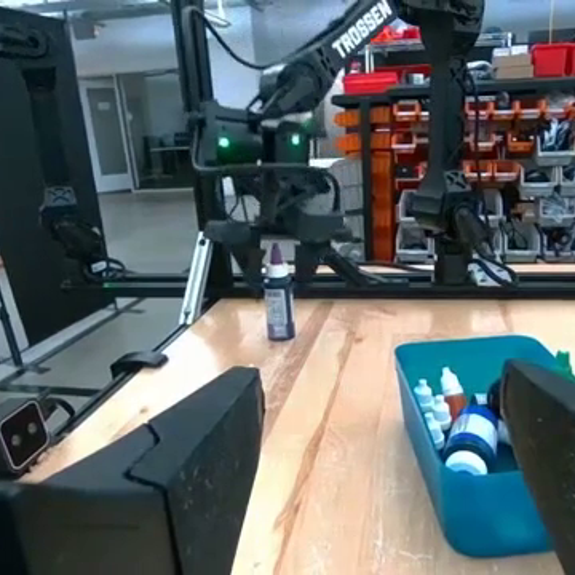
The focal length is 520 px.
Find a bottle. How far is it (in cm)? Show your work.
Pixel: (277, 273)
Opposite edges: (274, 245), (281, 339)
Apparent size = sqrt((281 - 274)^2 + (339 - 245)^2) = 94 px
Physical size: about 11.6 cm
Depth = focal length * physical size / apparent size = 520 * 11.6 / 94 = 64.2 cm
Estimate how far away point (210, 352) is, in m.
0.62
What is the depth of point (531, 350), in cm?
43.5
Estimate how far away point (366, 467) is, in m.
0.40
